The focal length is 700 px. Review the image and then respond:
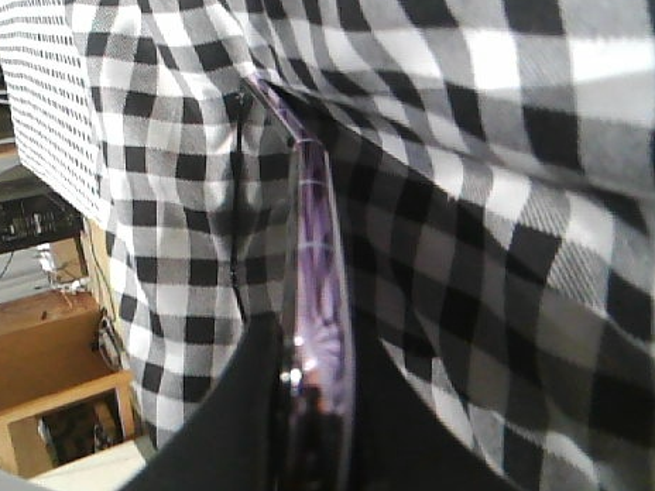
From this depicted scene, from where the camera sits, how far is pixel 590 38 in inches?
3.47

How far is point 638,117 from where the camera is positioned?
88 mm

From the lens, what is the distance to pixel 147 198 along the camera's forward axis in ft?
0.801

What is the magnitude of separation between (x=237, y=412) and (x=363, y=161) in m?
0.097

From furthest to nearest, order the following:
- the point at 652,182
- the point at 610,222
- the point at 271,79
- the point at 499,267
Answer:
the point at 271,79 → the point at 499,267 → the point at 610,222 → the point at 652,182

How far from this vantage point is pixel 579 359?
123 mm

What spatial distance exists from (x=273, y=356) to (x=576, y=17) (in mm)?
61

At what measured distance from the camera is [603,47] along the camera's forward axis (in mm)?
87

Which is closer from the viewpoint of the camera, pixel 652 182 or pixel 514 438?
pixel 652 182

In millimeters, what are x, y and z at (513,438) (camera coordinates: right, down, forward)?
(37, 38, 144)

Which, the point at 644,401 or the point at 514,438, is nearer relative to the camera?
the point at 644,401

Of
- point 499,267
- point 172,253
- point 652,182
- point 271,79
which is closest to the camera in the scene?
point 652,182

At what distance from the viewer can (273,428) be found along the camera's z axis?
95mm

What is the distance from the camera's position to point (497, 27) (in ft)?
0.335

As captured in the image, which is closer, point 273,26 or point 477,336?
point 477,336

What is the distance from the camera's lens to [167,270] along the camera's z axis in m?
0.247

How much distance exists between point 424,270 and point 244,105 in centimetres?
9.0

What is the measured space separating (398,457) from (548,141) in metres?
0.054

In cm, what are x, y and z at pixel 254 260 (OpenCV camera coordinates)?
(-2.2, 0.5, 21.5)

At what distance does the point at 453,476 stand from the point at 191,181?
0.174 meters

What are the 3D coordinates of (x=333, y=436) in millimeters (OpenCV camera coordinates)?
(1, 24, 90)

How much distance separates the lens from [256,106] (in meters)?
0.210
